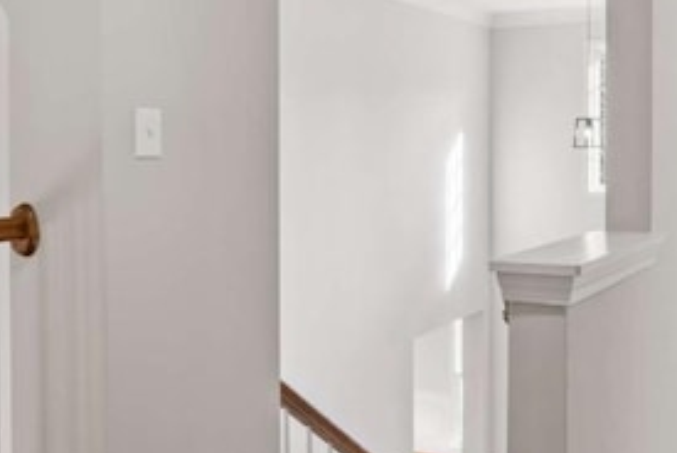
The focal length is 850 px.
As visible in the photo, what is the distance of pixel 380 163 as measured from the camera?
6.40m

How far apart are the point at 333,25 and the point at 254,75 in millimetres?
3518

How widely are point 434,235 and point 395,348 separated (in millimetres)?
1048

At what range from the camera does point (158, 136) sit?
214cm

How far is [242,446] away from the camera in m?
2.44

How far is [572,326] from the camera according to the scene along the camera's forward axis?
1.53 m

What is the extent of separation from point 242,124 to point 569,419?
4.11ft

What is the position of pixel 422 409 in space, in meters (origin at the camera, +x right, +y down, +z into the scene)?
(0.88, 1.84, 8.81)

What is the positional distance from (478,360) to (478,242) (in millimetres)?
1054

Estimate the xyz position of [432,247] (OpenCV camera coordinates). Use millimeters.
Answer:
(784, 171, 7055)

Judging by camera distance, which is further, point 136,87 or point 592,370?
point 136,87

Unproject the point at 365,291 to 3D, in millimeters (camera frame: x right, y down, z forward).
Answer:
(216, 463, 6270)

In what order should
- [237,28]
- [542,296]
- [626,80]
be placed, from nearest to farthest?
[542,296] → [626,80] → [237,28]

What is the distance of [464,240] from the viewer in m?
7.54

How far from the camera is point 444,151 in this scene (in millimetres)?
7260

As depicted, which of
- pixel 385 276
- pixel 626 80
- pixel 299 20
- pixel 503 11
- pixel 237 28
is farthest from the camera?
pixel 503 11

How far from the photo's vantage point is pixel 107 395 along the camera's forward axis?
81.4 inches

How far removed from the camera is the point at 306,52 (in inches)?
219

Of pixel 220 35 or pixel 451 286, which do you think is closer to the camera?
pixel 220 35

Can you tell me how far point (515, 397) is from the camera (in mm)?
1580

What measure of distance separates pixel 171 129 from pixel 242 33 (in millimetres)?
371

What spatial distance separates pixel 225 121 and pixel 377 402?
14.2ft

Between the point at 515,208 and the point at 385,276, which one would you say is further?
the point at 515,208
